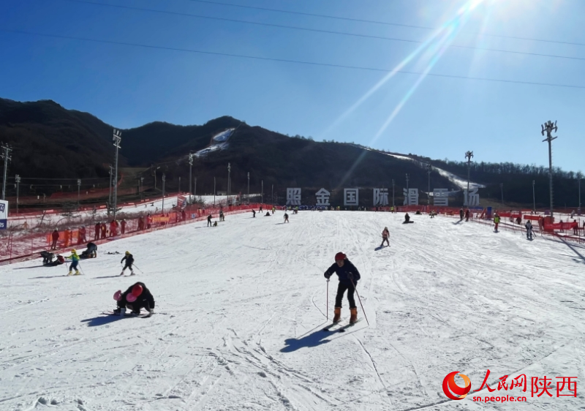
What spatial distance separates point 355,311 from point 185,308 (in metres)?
3.82

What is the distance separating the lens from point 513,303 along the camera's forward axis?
28.1 feet

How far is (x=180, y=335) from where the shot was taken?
632cm

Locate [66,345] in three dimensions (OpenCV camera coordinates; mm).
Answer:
(-3418, 2122, 5773)

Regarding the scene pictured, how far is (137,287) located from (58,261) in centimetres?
1083

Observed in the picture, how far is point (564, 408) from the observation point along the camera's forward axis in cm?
384

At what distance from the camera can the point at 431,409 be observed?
12.8ft

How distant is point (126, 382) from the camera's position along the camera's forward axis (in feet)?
14.7

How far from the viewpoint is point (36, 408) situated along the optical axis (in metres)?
3.86

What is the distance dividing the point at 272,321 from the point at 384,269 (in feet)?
26.6

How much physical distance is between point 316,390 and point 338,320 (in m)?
2.87

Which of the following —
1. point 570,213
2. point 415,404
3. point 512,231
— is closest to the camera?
point 415,404

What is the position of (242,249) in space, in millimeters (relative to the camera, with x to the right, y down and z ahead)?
(-2796, 2469, 21266)

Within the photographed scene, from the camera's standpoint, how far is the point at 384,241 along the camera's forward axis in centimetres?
2255

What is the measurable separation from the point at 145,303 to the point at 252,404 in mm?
4496

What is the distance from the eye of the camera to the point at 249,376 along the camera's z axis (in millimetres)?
4656

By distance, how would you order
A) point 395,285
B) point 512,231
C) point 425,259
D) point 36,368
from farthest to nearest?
point 512,231
point 425,259
point 395,285
point 36,368

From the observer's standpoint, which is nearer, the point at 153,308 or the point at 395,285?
the point at 153,308

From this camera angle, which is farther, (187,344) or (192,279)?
(192,279)

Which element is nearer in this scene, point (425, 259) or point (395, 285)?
point (395, 285)

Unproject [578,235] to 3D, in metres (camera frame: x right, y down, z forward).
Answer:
(18.21, 1.94, 24.30)

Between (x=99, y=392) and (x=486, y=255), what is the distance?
17.8 metres

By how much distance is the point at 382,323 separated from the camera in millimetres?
7020
